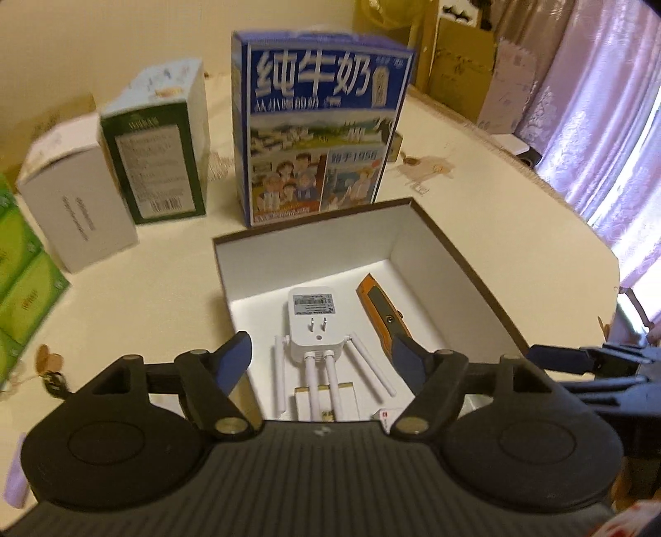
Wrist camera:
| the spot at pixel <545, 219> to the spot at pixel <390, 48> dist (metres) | 0.57 |
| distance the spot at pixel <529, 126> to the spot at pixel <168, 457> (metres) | 1.90 |
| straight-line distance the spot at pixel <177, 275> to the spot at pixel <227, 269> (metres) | 0.12 |
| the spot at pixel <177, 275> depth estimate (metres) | 0.40 |
